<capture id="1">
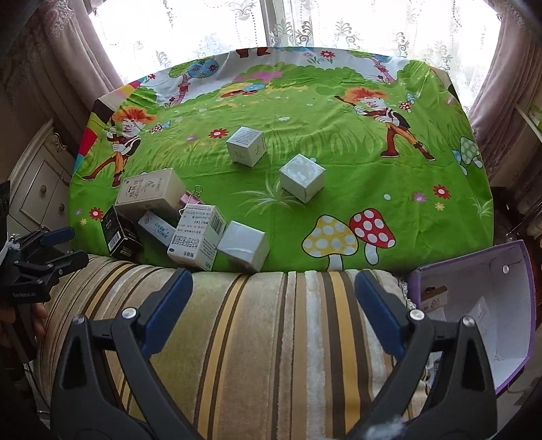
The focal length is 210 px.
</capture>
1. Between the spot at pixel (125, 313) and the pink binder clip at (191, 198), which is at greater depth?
the pink binder clip at (191, 198)
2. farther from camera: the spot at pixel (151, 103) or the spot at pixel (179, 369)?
the spot at pixel (151, 103)
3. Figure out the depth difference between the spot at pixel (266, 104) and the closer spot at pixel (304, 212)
approximately 15.0 centimeters
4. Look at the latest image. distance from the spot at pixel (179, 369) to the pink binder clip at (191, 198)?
approximately 21.3 centimeters
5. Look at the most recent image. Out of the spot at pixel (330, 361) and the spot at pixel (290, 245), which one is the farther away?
the spot at pixel (290, 245)
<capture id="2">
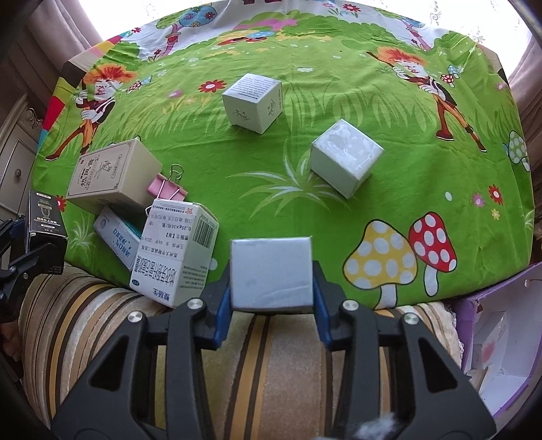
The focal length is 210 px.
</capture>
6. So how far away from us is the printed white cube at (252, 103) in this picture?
approximately 15.8 centimeters
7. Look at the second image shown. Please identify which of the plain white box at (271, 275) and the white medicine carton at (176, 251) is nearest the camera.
the plain white box
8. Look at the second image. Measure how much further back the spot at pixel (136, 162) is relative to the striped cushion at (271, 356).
approximately 5.3 centimeters
